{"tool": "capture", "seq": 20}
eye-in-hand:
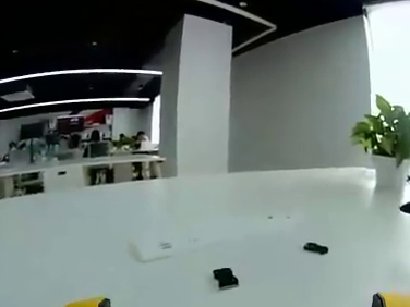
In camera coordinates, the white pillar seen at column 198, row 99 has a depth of 271 cm.
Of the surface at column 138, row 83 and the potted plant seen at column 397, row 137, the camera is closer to the potted plant seen at column 397, row 137.
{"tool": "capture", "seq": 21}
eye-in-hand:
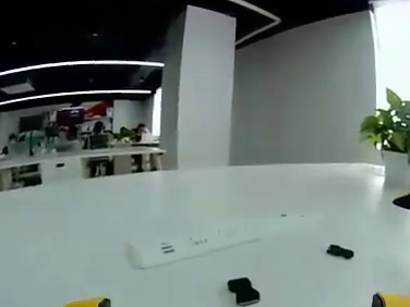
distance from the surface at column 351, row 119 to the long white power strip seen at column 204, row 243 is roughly 238 cm
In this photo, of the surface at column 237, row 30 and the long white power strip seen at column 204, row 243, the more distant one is the surface at column 237, row 30.
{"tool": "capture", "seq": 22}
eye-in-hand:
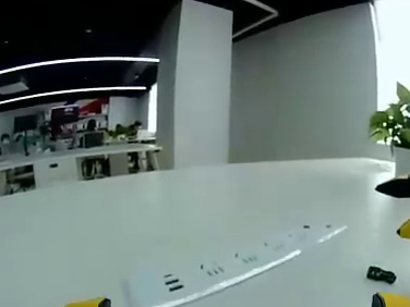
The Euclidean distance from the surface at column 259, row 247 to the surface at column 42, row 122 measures 519 cm.
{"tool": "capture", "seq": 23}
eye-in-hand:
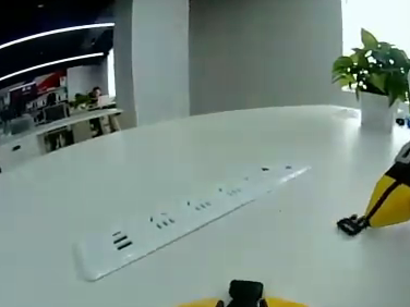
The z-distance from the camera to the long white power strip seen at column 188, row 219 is 20 cm.
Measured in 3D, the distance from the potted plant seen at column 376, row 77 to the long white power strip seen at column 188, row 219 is 70 cm.
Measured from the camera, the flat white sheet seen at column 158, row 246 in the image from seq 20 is 29 cm away.
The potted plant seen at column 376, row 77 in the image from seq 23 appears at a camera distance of 54 cm.
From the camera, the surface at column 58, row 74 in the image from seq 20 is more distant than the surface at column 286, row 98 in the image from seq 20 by 118 cm.
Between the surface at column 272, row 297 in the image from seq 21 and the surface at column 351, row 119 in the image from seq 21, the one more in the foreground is the surface at column 272, row 297 in the image from seq 21.
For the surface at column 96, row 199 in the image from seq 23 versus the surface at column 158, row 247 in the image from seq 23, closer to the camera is the surface at column 158, row 247 in the image from seq 23.
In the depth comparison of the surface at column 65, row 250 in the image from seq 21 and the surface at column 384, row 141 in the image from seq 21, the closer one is the surface at column 65, row 250 in the image from seq 21.
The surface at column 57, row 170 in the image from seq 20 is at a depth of 180 cm.
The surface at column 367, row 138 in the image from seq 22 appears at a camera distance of 186 cm.
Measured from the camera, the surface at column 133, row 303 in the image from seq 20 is 17 cm away.
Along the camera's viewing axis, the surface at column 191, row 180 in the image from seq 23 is 29 cm out.
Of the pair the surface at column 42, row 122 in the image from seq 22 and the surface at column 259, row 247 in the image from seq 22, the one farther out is the surface at column 42, row 122 in the image from seq 22.
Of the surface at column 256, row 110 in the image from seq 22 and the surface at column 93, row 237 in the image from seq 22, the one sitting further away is the surface at column 256, row 110 in the image from seq 22.
